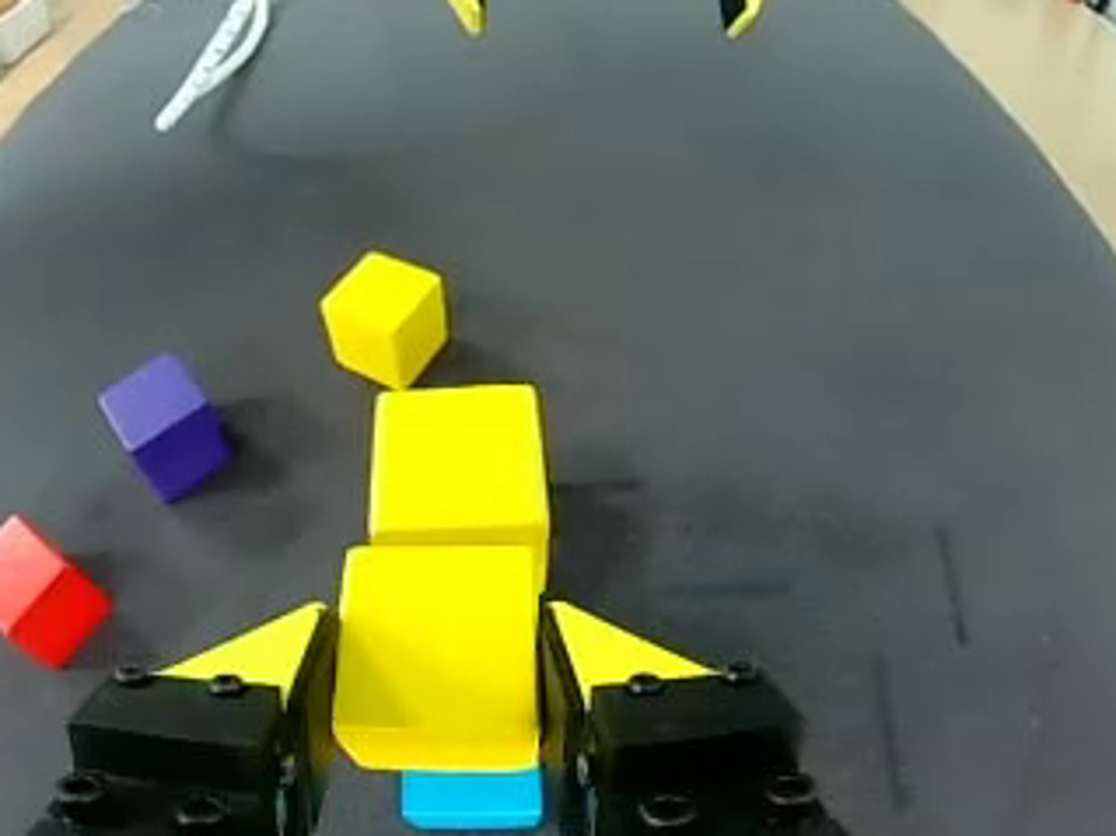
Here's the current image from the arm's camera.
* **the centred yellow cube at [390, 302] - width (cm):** 4
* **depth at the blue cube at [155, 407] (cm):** 22
